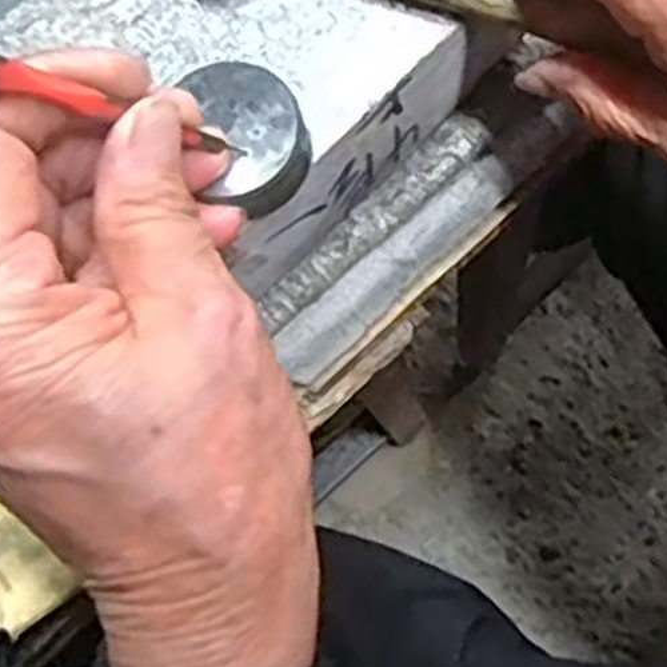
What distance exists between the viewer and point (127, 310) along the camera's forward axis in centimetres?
21.3

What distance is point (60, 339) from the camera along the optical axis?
199 millimetres

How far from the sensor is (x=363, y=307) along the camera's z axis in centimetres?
34.4

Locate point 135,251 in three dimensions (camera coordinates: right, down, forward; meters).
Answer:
(-0.039, -0.017, 0.218)

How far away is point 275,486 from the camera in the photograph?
0.692 feet

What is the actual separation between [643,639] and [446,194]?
0.605 meters

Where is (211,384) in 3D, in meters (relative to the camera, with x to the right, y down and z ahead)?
(-0.022, 0.009, 0.205)

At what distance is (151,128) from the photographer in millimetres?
226

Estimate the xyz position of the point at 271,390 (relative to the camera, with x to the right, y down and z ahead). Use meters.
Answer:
(-0.012, 0.010, 0.215)

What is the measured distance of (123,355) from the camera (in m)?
0.202

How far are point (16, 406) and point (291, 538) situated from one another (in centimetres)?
5.7

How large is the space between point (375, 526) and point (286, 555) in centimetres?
67.0

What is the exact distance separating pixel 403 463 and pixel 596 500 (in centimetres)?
15.9

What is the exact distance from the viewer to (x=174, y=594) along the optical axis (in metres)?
0.204

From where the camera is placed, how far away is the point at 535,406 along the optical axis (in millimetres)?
865

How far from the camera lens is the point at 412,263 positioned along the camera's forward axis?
1.131 ft
